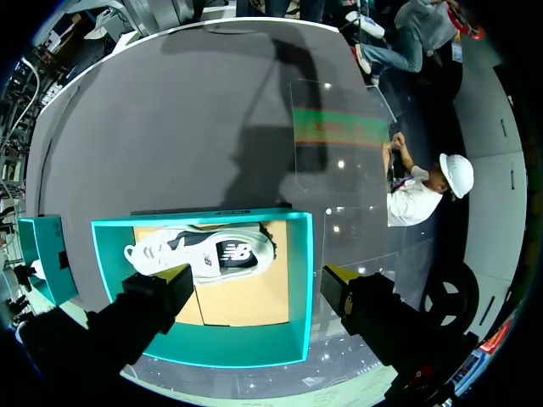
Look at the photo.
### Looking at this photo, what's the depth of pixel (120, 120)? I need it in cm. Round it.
33

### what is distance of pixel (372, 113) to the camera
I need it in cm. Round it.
40

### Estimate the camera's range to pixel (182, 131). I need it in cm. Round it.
35

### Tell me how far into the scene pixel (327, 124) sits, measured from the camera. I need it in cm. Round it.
38

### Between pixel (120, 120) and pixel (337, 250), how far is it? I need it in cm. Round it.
66

